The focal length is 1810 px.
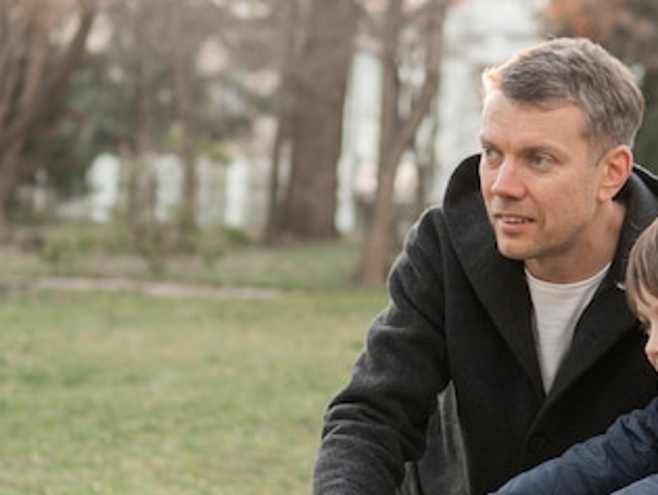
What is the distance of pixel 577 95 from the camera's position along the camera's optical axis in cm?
343

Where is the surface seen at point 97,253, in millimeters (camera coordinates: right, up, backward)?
(-3660, -106, -28984)

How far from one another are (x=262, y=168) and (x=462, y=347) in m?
52.8

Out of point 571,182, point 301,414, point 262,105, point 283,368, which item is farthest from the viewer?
point 262,105

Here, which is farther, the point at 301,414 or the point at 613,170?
the point at 301,414

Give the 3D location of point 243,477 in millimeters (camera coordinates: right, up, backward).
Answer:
(-512, -1373, -10816)

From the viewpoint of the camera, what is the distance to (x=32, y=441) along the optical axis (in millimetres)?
11665

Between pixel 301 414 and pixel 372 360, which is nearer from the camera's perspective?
pixel 372 360

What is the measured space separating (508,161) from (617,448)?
1.92ft

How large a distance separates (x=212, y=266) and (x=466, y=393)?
23384 mm

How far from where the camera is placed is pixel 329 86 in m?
33.7

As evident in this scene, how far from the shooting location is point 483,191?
12.1ft

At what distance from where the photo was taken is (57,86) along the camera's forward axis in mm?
21959

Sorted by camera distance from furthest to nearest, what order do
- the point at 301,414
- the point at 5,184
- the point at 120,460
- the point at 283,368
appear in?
the point at 5,184
the point at 283,368
the point at 301,414
the point at 120,460

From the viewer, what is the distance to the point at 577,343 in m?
3.60

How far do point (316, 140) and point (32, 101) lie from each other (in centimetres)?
1447

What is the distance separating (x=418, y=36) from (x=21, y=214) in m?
20.6

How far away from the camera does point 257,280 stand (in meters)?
26.6

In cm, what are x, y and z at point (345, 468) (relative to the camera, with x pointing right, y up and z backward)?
(3, -43, -350)

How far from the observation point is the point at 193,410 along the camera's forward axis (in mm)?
13336

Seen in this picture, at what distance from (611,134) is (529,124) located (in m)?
0.19

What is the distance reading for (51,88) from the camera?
854 inches
